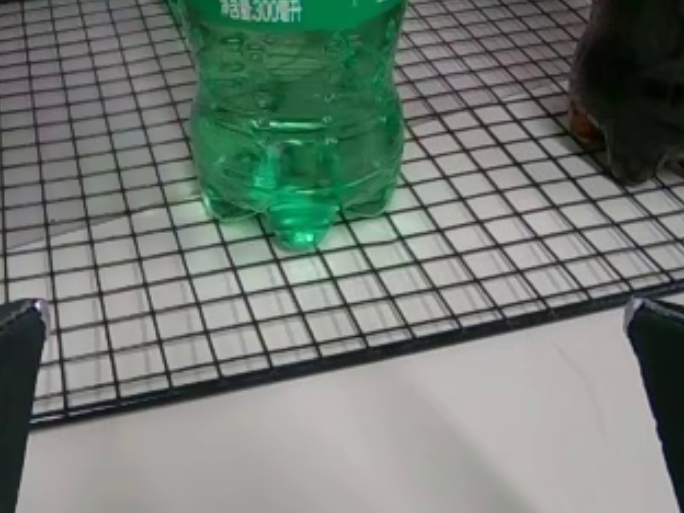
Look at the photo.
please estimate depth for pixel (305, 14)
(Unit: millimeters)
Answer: roughly 215mm
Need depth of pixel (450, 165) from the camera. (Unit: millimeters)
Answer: roughly 306mm
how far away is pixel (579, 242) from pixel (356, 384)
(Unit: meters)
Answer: roughly 0.092m
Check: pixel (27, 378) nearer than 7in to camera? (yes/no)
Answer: yes
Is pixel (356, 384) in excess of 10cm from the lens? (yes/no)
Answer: yes
